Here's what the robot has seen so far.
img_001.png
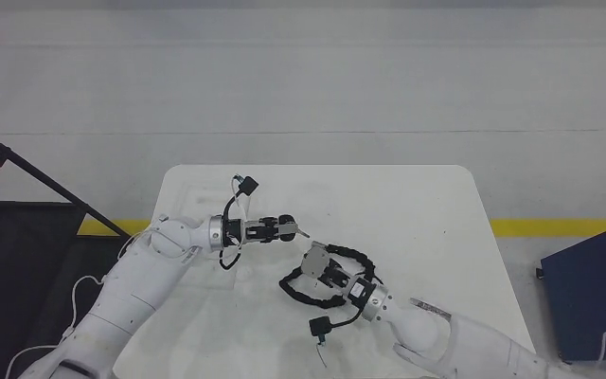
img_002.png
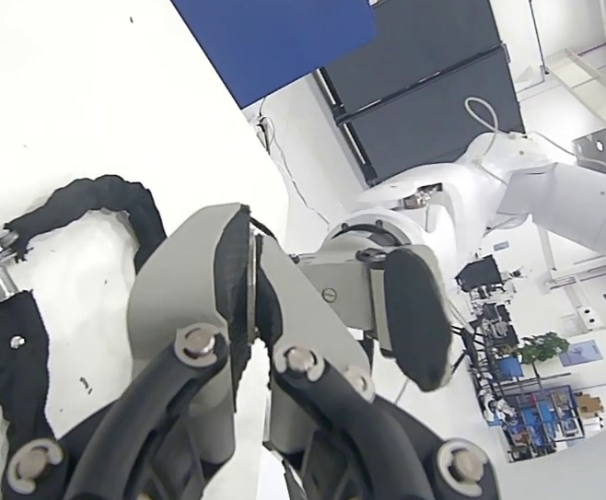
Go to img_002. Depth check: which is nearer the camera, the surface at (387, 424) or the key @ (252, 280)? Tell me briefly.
Looks like the surface at (387, 424).
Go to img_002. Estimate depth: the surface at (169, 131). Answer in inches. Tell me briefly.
I'd estimate 18.4 inches.
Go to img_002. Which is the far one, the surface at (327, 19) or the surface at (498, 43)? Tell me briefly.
My answer is the surface at (498, 43).
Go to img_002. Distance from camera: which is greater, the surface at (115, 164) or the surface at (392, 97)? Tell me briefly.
The farther one is the surface at (392, 97).
